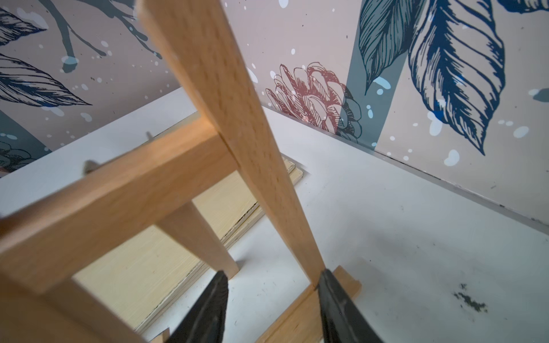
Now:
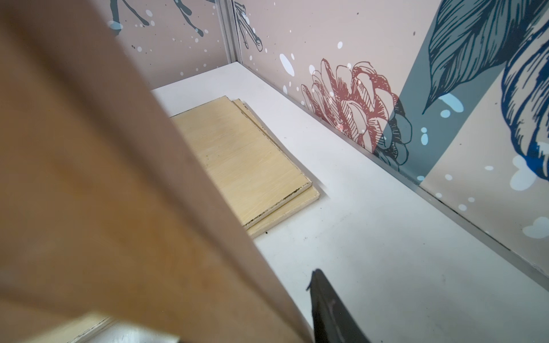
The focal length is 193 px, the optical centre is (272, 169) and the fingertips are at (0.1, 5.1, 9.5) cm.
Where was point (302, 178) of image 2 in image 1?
[286, 163]
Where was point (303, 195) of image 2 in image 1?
[290, 175]
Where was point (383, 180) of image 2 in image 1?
[348, 152]
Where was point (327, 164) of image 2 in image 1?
[303, 149]
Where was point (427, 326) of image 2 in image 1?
[396, 241]
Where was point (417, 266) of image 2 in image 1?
[383, 205]
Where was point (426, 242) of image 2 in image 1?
[386, 187]
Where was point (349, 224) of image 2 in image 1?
[330, 189]
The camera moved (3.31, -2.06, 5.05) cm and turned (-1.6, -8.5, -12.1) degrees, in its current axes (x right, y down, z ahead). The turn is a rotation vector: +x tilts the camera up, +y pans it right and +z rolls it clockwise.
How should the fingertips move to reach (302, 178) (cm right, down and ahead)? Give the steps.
Match in image 1: (286, 163)
Lens distortion: small
Corrected for the turn = (286, 163) rotated by (1.6, 8.5, 12.1) degrees = (317, 164)
Disparity in x = 317 − 302 = 15 px
Pixels from centre = 317 − 272 = 45 px
Depth = (focal length × move right − pixels from centre × move ahead) ÷ disparity = (193 × 3.31 − 45 × 5.05) ÷ 15 = (638.83 − 227.25) ÷ 15 = 411.58 ÷ 15 = 27.4 cm
Right of the camera = (x − centre x) × depth ÷ focal length = (302 − 272) × 27.4 ÷ 193 = 4.3 cm
Down from the camera = (y − centre y) × depth ÷ focal length = (178 − 169) × 27.4 ÷ 193 = 1.3 cm
From the fingertips = (right, down, depth) − fingertips = (4.3, 1.3, 27.4) − (0.1, 5.1, 9.5) = (4.2, -3.8, 17.9) cm
Between the fingers? no
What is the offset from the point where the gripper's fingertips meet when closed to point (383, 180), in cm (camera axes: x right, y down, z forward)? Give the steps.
Match in image 1: (348, 152)
Lens distortion: small, but non-square pixels can throw off triangulation
Depth ≈ 29.7 cm
Right of the camera = (x − centre x) × depth ÷ focal length = (383 − 272) × 29.7 ÷ 193 = 17.1 cm
Down from the camera = (y − centre y) × depth ÷ focal length = (180 − 169) × 29.7 ÷ 193 = 1.7 cm
From the fingertips = (right, down, depth) − fingertips = (17.1, 1.7, 29.7) − (0.1, 5.1, 9.5) = (17.0, -3.4, 20.2) cm
Between the fingers? no
